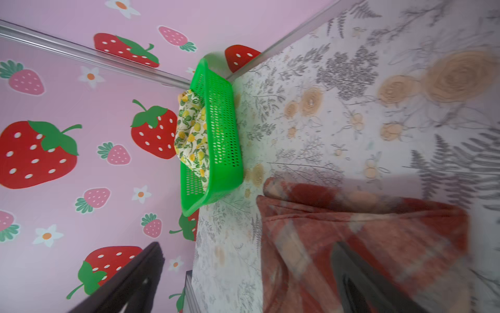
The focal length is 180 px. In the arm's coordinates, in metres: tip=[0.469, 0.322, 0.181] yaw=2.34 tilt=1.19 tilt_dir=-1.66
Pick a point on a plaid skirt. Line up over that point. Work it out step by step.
Plaid skirt: pixel (365, 244)
Where the gripper would land: (360, 236)
Error right in the image ≈ 0.003 m
Error up in the image ≈ -0.006 m
Image right, in the arm's axes = (cos(yaw), sin(yaw)) = (cos(2.34), sin(2.34)) = (-0.696, 0.718)
Image up, in the arm's axes = (-sin(yaw), cos(yaw)) = (-0.718, -0.696)
Move = error right * image right + error up * image up = 0.003 * (-0.696, 0.718) + (-0.006) * (-0.718, -0.696) = (0.002, 0.006) m
Target = tip + move = (0.469, 0.322) + (0.002, 0.006) = (0.471, 0.328) m
Length of the move = sqrt(0.002^2 + 0.006^2) = 0.006 m
Lined up before the move (within 0.02 m)? 0.006 < 0.02, so yes
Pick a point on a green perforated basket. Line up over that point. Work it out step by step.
Green perforated basket: pixel (224, 130)
Where the gripper would land: (360, 236)
Error right in the image ≈ -0.266 m
Error up in the image ≈ 0.199 m
Image right, in the arm's axes = (cos(yaw), sin(yaw)) = (cos(2.34), sin(2.34)) = (-0.696, 0.718)
Image up, in the arm's axes = (-sin(yaw), cos(yaw)) = (-0.718, -0.696)
Move = error right * image right + error up * image up = -0.266 * (-0.696, 0.718) + 0.199 * (-0.718, -0.696) = (0.042, -0.329) m
Target = tip + move = (0.469, 0.322) + (0.042, -0.329) = (0.511, -0.007) m
Length of the move = sqrt(0.042^2 + (-0.329)^2) = 0.332 m
Lined up before the move (within 0.02 m)? 0.332 >= 0.02, so no
